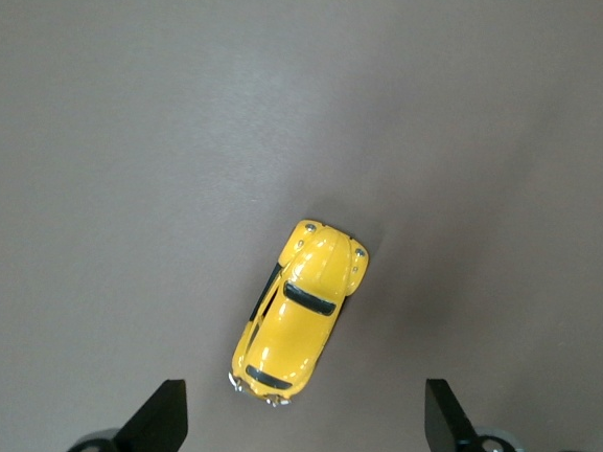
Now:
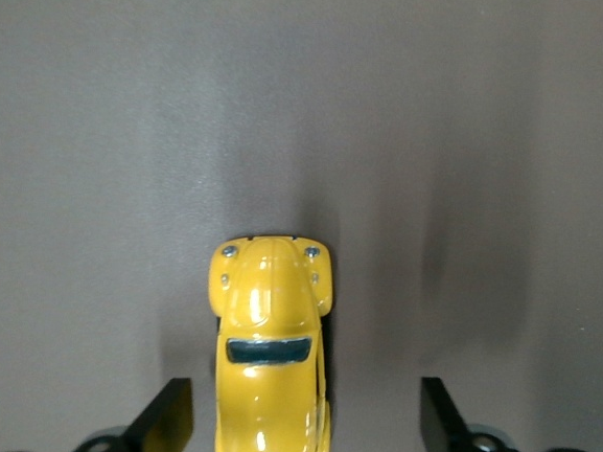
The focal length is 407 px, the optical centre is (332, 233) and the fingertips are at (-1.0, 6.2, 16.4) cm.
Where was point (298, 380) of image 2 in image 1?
[317, 326]
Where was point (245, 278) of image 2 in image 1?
[313, 249]
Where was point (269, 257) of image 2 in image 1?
[333, 243]
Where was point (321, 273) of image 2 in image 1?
[359, 268]
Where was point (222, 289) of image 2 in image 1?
[295, 248]
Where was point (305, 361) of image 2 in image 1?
[328, 317]
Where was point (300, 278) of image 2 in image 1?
[346, 265]
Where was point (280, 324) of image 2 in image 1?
[322, 288]
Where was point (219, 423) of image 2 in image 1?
[253, 329]
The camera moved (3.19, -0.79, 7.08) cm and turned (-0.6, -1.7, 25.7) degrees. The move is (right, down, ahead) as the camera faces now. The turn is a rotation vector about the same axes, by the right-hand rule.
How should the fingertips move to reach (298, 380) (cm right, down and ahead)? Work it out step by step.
Same point in image 1: (317, 326)
Lens distortion: small
Corrected for the turn = (317, 326) rotated by (0.6, 1.7, -25.7) degrees = (370, 316)
Parallax in x = 370 - 298 = 72 px
Pixels from centre = 370 - 332 = 38 px
Depth = (focal length * move right - pixels from centre * move ahead) / parallax = (407 * 3.19 - 38 * 7.08) / 72 = (1298.33 - 269.04) / 72 = 1029.29 / 72 = 14.3 cm
Right of the camera = (x - centre x) * depth / focal length = (298 - 332) * 14.3 / 407 = -1.2 cm
Down from the camera = (y - centre y) * depth / focal length = (380 - 233) * 14.3 / 407 = 5.2 cm
Offset = (right, down, depth) - fingertips = (-1.2, 5.2, 14.3) - (-1.0, 6.2, 16.4) = (-0.2, -1.0, -2.1) cm
Between the fingers? maybe
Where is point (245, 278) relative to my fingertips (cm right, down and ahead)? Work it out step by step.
Same point in image 1: (313, 249)
Lens distortion: small
Corrected for the turn = (313, 249) rotated by (0.6, 1.7, -25.7) degrees = (333, 249)
Parallax in x = 333 - 245 = 88 px
Pixels from centre = 333 - 332 = 1 px
Depth = (focal length * move right - pixels from centre * move ahead) / parallax = (407 * 3.19 - 1 * 7.08) / 88 = (1298.33 - 7.08) / 88 = 1291.25 / 88 = 14.7 cm
Right of the camera = (x - centre x) * depth / focal length = (245 - 332) * 14.7 / 407 = -3.1 cm
Down from the camera = (y - centre y) * depth / focal length = (278 - 233) * 14.7 / 407 = 1.6 cm
Offset = (right, down, depth) - fingertips = (-3.1, 1.6, 14.7) - (-1.0, 6.2, 16.4) = (-2.1, -4.6, -1.7) cm
Between the fingers? no
